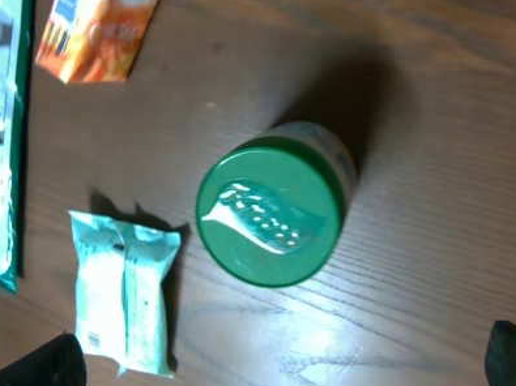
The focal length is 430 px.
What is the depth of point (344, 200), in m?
0.193
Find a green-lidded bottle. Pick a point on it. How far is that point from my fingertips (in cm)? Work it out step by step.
Where the fingertips would meet: pixel (274, 364), depth ≈ 9.5 cm
Green-lidded bottle: pixel (277, 187), depth ≈ 17.8 cm
Ahead = object depth - fingertip depth = 17.8 - 9.5 = 8.3 cm
Right of the fingertips ≈ 0.1 cm
Down from the fingertips ≈ -4.4 cm
Straight-line distance = √(ahead² + right² + down²) = √(8.3² + 0.1² + (-4.4)²) = 9.4 cm
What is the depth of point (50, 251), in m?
0.337
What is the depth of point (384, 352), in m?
0.285
